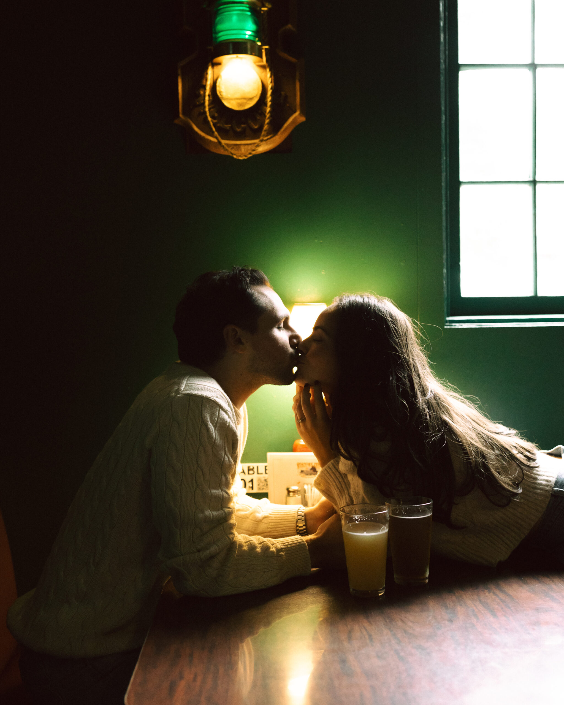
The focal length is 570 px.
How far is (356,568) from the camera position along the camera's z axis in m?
1.05

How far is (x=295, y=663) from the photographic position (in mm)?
836

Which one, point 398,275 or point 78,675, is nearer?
point 78,675

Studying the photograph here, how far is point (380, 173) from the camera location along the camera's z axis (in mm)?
1990

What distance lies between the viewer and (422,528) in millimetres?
1078

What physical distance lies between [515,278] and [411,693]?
172cm

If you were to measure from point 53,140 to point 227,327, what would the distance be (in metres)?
1.06

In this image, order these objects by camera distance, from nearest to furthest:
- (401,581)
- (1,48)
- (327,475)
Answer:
(401,581)
(327,475)
(1,48)

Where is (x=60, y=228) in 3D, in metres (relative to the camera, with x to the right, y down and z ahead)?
(-0.77, -0.43, 1.97)

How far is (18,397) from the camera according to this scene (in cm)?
199

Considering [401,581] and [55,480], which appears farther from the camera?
[55,480]

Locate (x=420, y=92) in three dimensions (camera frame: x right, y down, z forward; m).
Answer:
(0.48, -0.90, 1.98)

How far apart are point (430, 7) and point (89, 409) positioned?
72.1 inches

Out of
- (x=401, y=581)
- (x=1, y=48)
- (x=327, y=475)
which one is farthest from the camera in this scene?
(x=1, y=48)

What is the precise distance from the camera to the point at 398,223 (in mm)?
1994

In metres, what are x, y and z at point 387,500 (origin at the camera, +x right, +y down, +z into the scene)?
(0.21, 0.30, 1.14)

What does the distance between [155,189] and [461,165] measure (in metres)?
1.12

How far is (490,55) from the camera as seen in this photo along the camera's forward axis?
6.83ft

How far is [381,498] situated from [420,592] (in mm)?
239

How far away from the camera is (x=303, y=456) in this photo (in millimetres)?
1886

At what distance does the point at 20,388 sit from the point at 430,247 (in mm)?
1520

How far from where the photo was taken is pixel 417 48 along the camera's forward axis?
77.2 inches

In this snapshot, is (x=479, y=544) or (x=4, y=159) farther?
(x=4, y=159)
